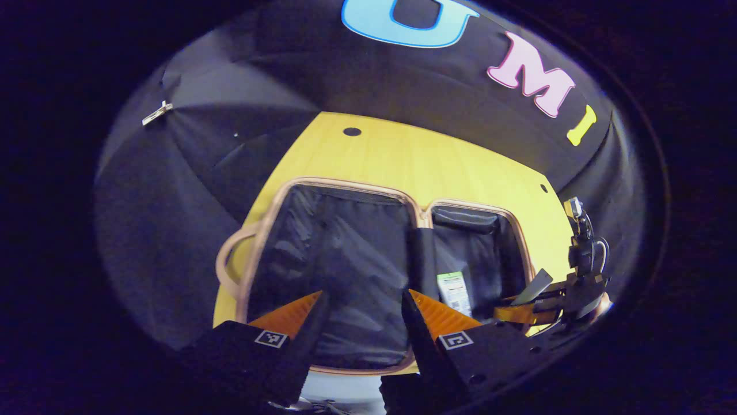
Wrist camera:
[INFO] camera-to-case located at (339, 248) distance: 263 mm
[INFO] larger camera distance the surface at (307, 193) or the surface at (385, 115): The surface at (385, 115)
[INFO] the surface at (230, 242) depth estimate: 257 mm
[INFO] depth reading for the surface at (353, 191): 299 mm
[INFO] the surface at (268, 289) depth estimate: 200 mm
[INFO] the surface at (361, 165) depth (from camera): 428 mm
[INFO] distance between the surface at (230, 242) and the case located at (339, 248): 203 mm
